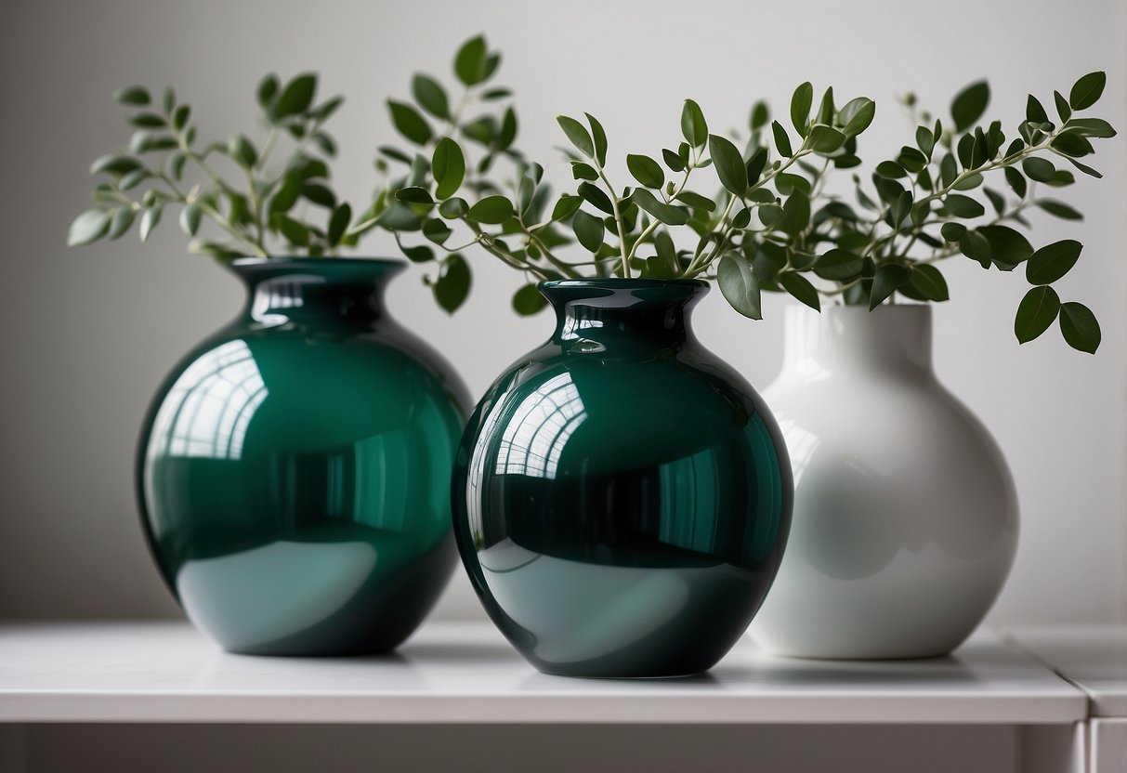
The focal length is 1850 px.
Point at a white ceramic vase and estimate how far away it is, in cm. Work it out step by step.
Pixel: (883, 495)
Opposite edges: (866, 308), (896, 657)
Span in the image = √((896 - 866)² + (657 - 308)²) = 350 px
Real span ≈ 23.1 cm
Distance = focal length × real span / span in the image = 1850 × 23.1 / 350 = 122.1 cm
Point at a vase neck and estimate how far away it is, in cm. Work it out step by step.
Pixel: (315, 290)
Opposite edges: (247, 290), (382, 290)
Span in the image = 382 - 247 = 135 px
Real span ≈ 9.2 cm
Distance = focal length × real span / span in the image = 1850 × 9.2 / 135 = 126.1 cm
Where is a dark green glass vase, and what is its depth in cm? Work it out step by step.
Pixel: (622, 489)
Opposite edges: (622, 280), (622, 675)
Span in the image = 675 - 280 = 395 px
Real span ≈ 24.0 cm
Distance = focal length × real span / span in the image = 1850 × 24.0 / 395 = 112.4 cm
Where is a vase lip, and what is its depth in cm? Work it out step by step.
Pixel: (317, 268)
Opposite edges: (227, 265), (402, 268)
Span in the image = √((402 - 227)² + (268 - 265)²) = 175 px
Real span ≈ 11.9 cm
Distance = focal length × real span / span in the image = 1850 × 11.9 / 175 = 125.8 cm
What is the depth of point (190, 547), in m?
1.220
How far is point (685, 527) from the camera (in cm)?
110.9
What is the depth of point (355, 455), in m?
1.215
